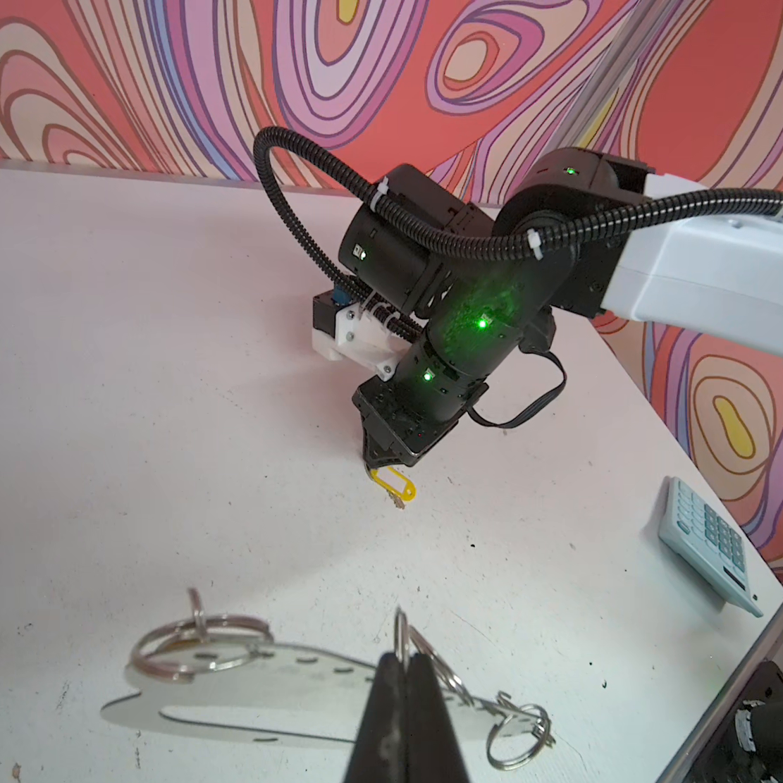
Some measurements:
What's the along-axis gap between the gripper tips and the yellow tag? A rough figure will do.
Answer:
approximately 0.31m
